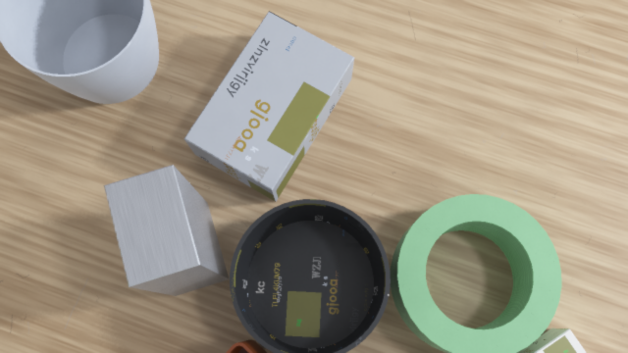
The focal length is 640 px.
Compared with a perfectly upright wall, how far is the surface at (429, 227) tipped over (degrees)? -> 90 degrees
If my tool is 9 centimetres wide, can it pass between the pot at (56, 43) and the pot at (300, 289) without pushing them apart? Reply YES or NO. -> YES
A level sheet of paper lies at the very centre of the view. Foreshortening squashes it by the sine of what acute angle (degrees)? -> 77 degrees
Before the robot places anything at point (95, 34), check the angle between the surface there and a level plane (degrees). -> 0 degrees
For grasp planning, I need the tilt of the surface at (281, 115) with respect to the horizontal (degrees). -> 0 degrees
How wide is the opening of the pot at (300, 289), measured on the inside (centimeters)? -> 10 centimetres
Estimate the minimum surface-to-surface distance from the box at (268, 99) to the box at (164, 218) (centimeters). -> 3 centimetres
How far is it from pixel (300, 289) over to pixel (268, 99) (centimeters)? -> 15 centimetres
